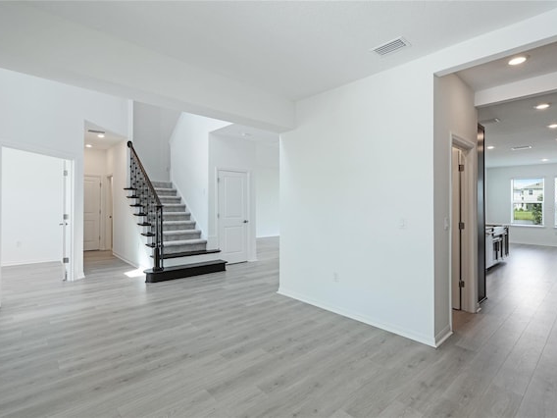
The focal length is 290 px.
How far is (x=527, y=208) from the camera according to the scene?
10.6 meters

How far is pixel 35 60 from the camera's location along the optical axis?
7.23 ft

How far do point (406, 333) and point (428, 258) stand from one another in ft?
2.66

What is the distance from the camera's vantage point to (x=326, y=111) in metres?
3.85

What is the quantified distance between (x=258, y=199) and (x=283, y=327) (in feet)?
27.1

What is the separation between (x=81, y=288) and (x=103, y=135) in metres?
3.66

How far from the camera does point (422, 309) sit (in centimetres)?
295

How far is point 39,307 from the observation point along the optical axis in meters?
3.73

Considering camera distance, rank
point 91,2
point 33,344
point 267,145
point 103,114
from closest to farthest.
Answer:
point 91,2
point 33,344
point 103,114
point 267,145

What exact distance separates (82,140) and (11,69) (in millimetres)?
3267

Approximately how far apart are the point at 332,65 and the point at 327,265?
2378 mm

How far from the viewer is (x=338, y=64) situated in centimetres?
310

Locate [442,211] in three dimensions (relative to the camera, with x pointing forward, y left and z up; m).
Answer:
(3.07, -1.67, -0.03)

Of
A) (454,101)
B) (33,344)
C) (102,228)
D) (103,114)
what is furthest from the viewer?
(102,228)

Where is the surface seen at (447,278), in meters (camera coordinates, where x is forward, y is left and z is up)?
(3.18, -1.78, -0.73)

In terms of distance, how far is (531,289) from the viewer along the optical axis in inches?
189

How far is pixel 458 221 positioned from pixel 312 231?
188 cm

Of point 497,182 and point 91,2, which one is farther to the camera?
point 497,182

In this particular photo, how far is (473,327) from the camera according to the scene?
3317 mm

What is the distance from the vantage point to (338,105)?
3.71 metres

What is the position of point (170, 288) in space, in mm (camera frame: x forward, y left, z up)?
(4643, 1732, -1273)

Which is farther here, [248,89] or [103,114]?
[103,114]

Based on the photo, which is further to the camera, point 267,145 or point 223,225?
point 267,145
